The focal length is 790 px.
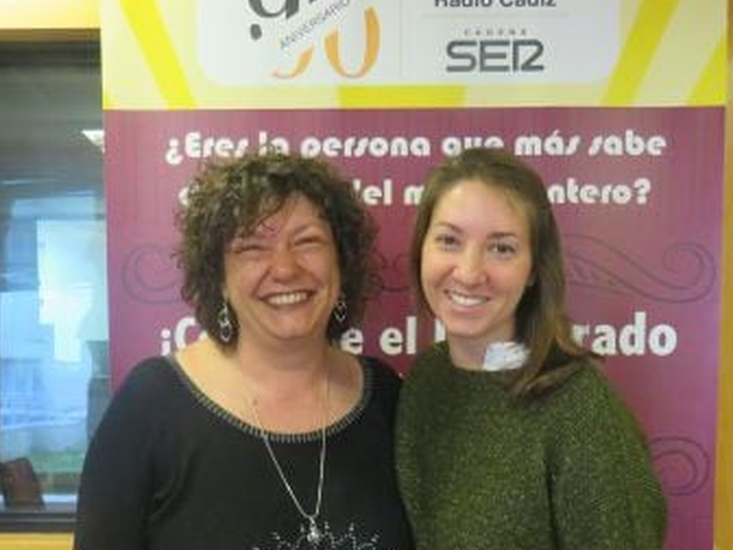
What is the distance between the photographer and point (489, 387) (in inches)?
46.7

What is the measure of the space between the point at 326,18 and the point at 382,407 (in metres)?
0.91

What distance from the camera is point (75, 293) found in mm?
2121

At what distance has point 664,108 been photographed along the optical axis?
177cm

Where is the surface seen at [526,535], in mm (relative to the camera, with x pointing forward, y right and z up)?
(1092, 219, -358)

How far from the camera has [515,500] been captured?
3.59 ft

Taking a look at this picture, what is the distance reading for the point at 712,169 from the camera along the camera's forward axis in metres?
1.77

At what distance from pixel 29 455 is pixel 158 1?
126cm

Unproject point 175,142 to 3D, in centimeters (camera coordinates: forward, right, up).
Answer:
(176, -43, 29)

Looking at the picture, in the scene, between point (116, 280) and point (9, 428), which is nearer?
point (116, 280)

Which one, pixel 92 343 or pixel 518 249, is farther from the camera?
pixel 92 343

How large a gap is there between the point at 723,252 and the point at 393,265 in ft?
2.44

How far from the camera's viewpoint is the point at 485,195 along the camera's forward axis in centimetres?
115

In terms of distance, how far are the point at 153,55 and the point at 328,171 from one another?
2.27 feet

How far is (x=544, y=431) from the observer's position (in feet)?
3.64

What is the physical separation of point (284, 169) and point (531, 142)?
74 cm

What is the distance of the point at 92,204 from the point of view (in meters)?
2.11

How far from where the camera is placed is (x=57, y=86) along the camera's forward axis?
2.09 metres

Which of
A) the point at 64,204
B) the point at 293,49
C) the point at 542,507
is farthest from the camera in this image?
the point at 64,204

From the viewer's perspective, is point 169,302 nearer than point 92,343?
Yes

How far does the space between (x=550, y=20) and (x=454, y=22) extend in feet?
0.69

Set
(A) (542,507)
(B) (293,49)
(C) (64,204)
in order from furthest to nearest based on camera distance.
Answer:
1. (C) (64,204)
2. (B) (293,49)
3. (A) (542,507)

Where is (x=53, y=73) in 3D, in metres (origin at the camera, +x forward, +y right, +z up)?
(2.09, -0.83, 0.54)
